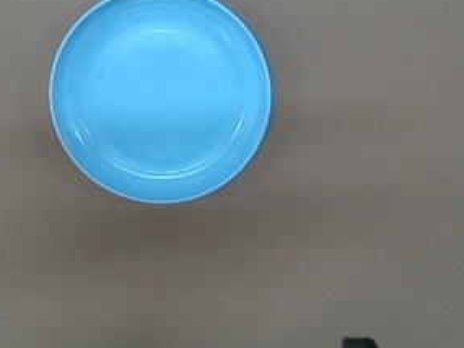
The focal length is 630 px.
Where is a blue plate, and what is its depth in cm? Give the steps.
Pixel: (161, 85)
Edge pixels: (51, 94), (269, 94)
Span in pixels = 269 − 51 = 218 px
Actual span ≈ 19.5 cm
Depth = focal length × actual span / span in pixels = 630 × 19.5 / 218 = 56.4 cm
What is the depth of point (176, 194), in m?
0.58
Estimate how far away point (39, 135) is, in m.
0.59
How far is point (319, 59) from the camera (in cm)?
58.3
